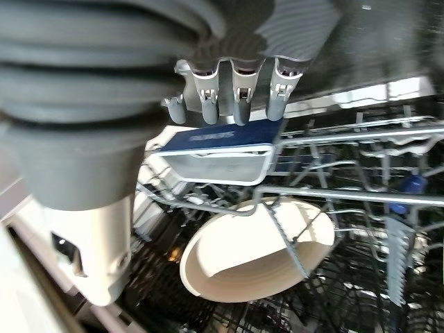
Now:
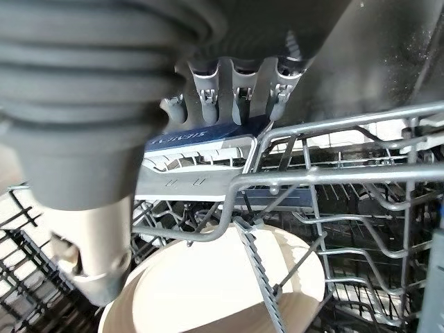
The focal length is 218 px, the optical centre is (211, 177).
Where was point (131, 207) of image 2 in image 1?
on the gripper
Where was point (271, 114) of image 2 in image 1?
moved
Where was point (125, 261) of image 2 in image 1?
on the gripper
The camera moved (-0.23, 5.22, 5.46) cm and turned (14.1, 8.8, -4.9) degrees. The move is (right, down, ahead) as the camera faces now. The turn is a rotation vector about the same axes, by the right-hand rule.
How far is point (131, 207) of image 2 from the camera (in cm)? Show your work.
In image 1: it moves with the camera, so can't triangulate
Depth by eye ≈ 7.1 cm
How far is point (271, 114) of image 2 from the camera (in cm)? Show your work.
In image 1: it moved, so can't triangulate
Depth by eye ≈ 16.4 cm
